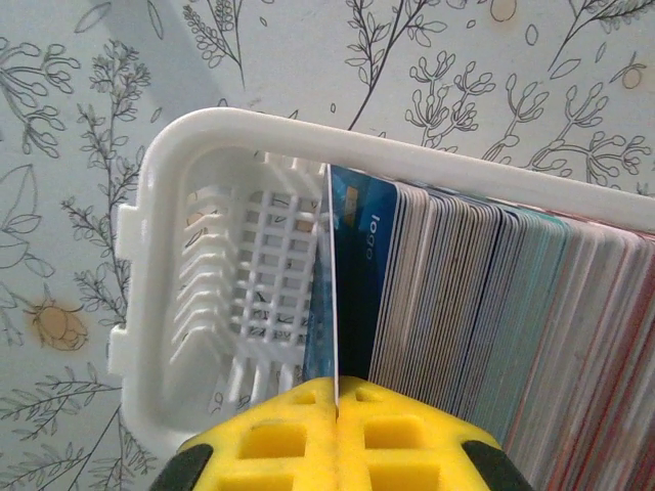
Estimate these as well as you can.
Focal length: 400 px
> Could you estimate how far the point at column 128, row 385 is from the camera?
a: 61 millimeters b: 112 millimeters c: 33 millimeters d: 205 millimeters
b
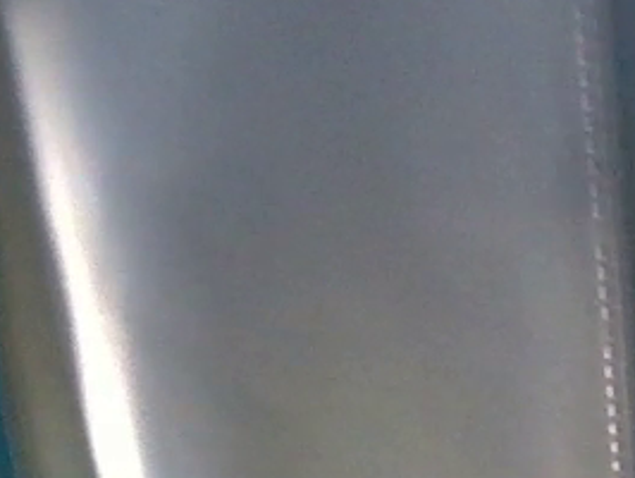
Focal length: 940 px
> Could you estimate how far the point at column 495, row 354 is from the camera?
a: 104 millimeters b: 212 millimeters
a
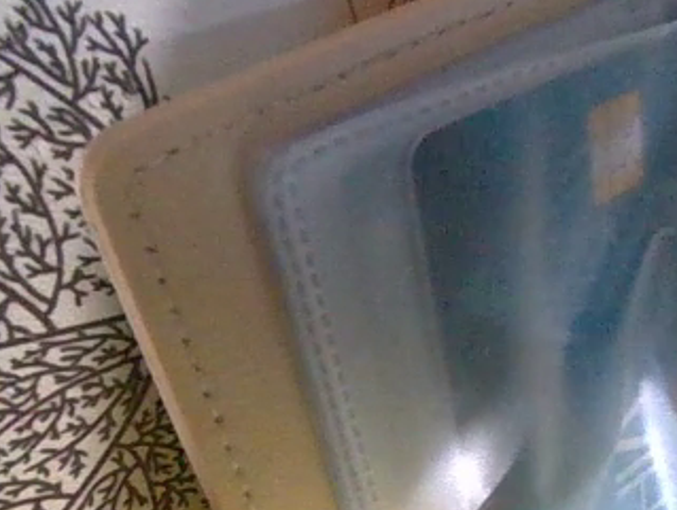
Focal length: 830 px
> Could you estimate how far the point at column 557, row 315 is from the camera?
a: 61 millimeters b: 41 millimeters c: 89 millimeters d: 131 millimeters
c
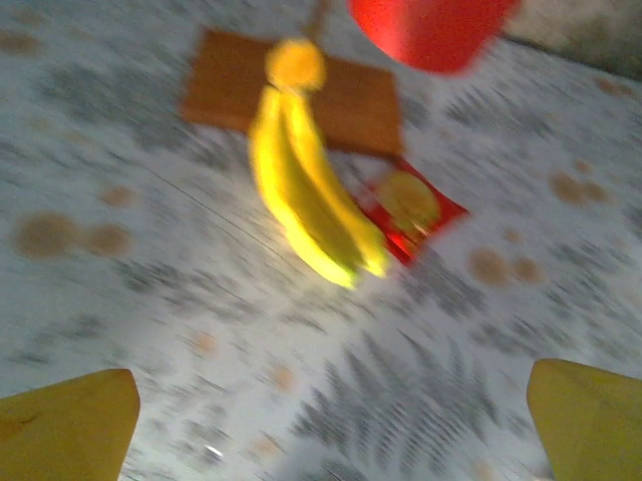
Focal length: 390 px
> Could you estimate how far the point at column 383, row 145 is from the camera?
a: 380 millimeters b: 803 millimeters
a
